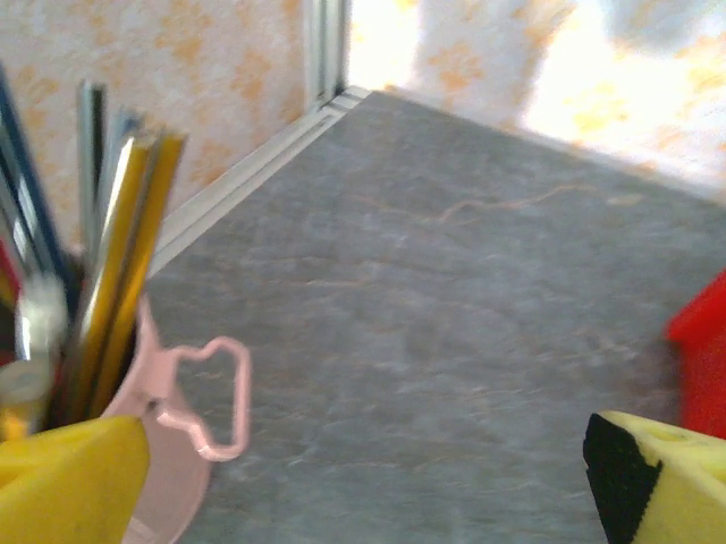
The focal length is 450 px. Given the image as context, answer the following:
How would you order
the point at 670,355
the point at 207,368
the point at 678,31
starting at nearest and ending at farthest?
the point at 207,368
the point at 670,355
the point at 678,31

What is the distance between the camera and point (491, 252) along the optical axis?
33.6 cm

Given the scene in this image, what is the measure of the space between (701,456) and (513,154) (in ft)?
1.30

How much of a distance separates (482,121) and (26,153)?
0.42 metres

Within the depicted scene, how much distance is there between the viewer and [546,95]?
0.44m

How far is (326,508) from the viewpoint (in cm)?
21.2

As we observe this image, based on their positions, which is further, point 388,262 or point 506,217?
point 506,217

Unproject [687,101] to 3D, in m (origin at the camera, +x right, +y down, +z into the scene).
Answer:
(0.291, -0.151, 0.389)

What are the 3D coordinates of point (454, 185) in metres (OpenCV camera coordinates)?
(0.084, -0.077, 0.389)

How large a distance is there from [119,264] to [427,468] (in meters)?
0.18

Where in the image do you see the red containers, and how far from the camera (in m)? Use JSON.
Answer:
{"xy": [703, 351], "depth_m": 0.256}

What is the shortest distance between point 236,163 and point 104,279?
1.205 feet

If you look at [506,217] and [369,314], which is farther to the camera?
[506,217]

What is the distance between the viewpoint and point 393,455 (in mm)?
231

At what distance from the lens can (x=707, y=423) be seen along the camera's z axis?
22.2 centimetres

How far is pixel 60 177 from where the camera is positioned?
0.31 m

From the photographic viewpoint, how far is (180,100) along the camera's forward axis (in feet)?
1.22

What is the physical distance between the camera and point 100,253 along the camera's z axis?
0.12 metres
